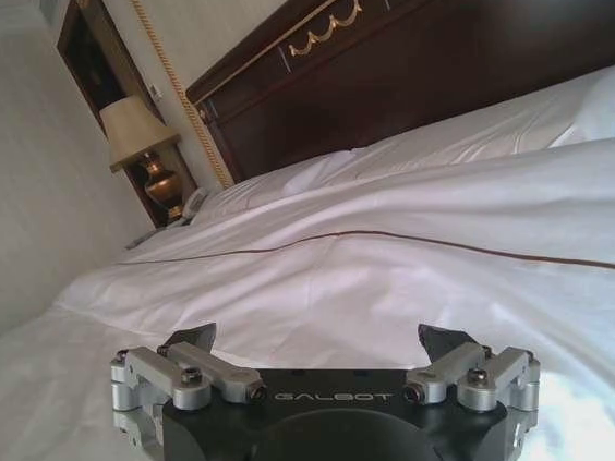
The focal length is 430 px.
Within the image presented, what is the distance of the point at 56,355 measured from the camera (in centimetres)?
85.7

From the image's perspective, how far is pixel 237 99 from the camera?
72.93 inches

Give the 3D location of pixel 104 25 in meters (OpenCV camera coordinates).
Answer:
(-1.192, -1.203, 2.471)

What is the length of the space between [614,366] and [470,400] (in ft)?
0.663

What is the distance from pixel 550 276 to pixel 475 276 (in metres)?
0.054

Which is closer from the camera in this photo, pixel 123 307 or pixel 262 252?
pixel 262 252

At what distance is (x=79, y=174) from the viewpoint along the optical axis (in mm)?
3323

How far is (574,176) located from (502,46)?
76.9cm

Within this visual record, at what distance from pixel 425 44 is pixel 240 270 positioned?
861 millimetres

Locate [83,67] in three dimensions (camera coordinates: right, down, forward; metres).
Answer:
(-1.749, -1.279, 3.286)

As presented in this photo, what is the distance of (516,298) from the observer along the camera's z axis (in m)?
0.327

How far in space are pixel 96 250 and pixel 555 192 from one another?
11.593 feet

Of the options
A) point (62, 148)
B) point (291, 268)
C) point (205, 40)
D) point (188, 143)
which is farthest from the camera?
point (62, 148)

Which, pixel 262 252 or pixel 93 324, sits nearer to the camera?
pixel 262 252

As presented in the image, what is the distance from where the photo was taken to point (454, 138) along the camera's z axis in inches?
33.36

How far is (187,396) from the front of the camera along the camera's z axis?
11.7 cm

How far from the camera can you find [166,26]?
2060 millimetres

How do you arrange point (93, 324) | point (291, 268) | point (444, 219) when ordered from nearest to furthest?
point (444, 219) → point (291, 268) → point (93, 324)

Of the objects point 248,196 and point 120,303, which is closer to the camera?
point 120,303

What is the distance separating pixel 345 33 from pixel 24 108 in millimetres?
2901

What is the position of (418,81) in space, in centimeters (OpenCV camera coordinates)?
(31.2, -42.2, 121.3)

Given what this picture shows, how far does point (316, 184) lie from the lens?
4.185 ft

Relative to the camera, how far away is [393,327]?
37.1 cm
